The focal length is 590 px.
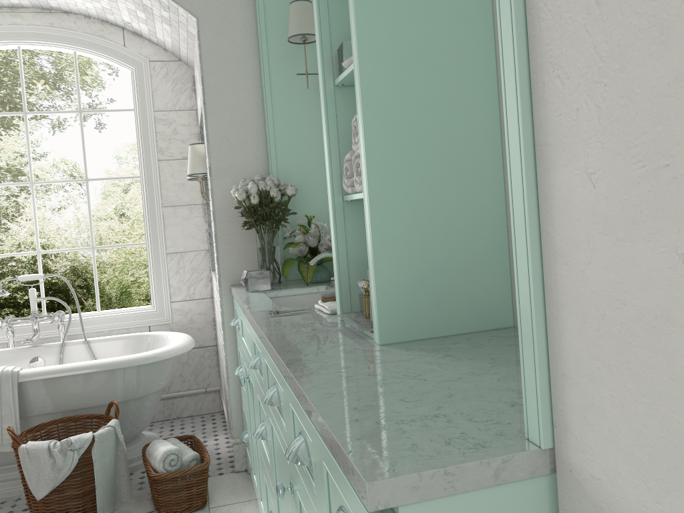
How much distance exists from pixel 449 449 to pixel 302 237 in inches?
97.3

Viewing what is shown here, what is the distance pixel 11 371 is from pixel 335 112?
255 centimetres

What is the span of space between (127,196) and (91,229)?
509cm

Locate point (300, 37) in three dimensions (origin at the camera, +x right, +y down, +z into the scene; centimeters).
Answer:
(-24, -114, 347)

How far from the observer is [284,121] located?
3.59 metres

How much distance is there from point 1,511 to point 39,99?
23.8ft

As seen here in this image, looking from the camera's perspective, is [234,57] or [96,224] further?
[96,224]

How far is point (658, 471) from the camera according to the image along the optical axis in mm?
723

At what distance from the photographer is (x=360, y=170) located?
189cm

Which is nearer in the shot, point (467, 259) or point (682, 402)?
point (682, 402)

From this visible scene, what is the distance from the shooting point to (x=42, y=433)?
3.32 meters

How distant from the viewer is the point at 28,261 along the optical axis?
29.6ft

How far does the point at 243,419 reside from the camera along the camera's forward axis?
11.6ft

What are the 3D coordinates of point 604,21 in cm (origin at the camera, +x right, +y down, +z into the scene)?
(33, -27, 75)

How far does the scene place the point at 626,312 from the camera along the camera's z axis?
0.75 m

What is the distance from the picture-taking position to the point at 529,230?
92cm

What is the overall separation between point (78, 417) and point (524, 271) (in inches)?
127

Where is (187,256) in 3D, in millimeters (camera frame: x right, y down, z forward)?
(-1224, 194, 4683)

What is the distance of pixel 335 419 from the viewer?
1.14 m

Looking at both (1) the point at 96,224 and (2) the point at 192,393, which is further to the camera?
(1) the point at 96,224

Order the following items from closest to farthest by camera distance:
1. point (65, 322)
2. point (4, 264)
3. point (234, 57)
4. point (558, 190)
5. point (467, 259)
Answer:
point (558, 190), point (467, 259), point (234, 57), point (65, 322), point (4, 264)

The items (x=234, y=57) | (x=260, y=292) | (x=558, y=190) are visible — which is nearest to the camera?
(x=558, y=190)

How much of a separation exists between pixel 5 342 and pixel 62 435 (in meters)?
1.37
